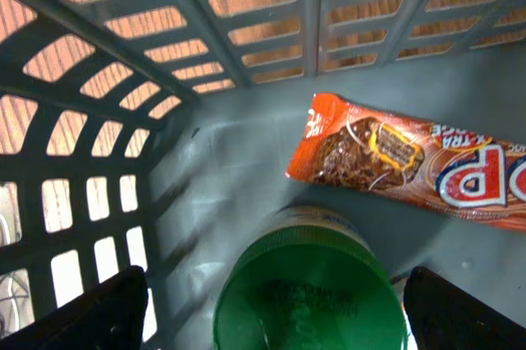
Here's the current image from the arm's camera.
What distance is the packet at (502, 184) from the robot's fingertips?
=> About 5.4 inches straight-line.
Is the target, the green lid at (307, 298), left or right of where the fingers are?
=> Right, no doubt.
